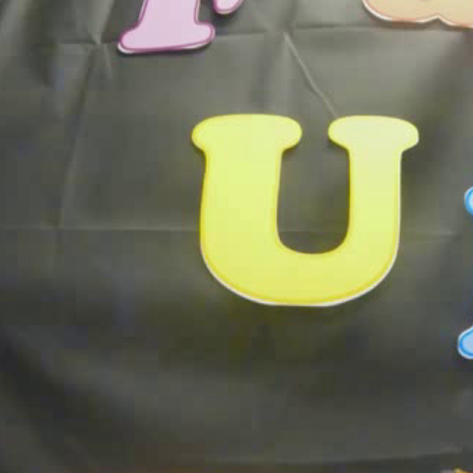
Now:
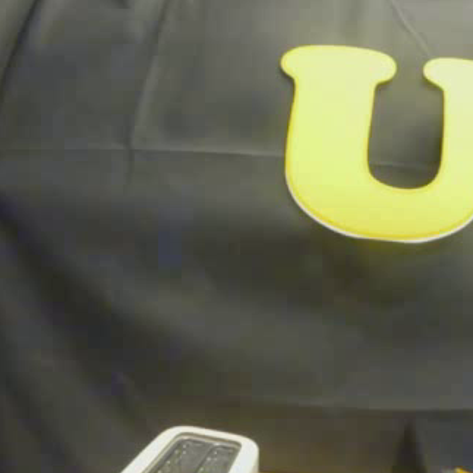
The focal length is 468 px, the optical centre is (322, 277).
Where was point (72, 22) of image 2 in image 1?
[1, 101]
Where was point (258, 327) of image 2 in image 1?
[189, 391]
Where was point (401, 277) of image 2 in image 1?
[324, 337]
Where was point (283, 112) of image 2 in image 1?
[196, 185]
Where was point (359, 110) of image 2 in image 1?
[267, 179]
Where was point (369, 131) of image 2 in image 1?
[278, 199]
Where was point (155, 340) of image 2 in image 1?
[97, 406]
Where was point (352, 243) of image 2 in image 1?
[269, 310]
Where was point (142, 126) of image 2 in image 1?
[69, 204]
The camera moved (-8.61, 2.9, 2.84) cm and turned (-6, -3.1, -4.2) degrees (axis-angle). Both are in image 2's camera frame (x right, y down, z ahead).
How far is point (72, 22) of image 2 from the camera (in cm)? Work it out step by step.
Same point in image 1: (1, 101)
Lens distortion: too large to triangulate
Depth by eye ≈ 61.4 cm
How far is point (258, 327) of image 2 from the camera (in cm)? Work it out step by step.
Same point in image 1: (189, 391)
Lens distortion: too large to triangulate
Depth by eye ≈ 69.9 cm
